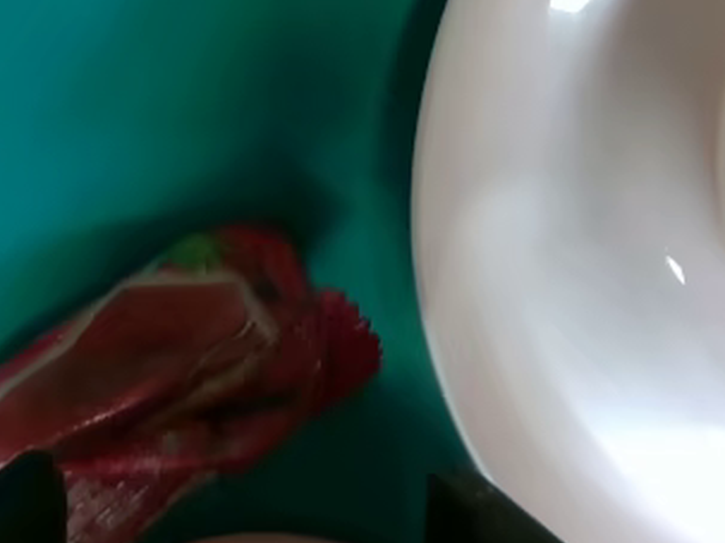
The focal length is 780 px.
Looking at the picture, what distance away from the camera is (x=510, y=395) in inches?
5.31

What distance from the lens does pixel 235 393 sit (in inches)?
4.98

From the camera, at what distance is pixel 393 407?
155 mm

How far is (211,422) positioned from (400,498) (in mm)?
52

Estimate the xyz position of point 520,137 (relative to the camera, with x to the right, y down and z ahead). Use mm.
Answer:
(24, -21, 123)

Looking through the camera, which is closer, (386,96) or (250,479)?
(386,96)

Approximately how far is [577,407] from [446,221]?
0.138ft

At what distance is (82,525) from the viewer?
0.124m

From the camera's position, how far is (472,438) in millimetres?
133

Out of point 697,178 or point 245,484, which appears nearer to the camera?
point 697,178

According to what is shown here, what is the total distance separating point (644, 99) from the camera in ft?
0.413

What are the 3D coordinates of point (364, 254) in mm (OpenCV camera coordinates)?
(0, -3, 145)

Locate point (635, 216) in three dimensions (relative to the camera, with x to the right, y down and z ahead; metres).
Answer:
(0.043, -0.009, 0.132)

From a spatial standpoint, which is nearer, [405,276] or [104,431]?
[104,431]

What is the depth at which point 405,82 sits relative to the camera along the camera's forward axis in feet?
0.442

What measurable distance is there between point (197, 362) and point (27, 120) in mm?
58

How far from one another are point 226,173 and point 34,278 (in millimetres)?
46

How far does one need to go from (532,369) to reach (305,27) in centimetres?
6.9

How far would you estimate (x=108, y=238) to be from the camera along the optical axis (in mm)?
146

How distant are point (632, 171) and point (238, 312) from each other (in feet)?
0.220

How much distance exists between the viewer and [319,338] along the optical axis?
0.128 meters
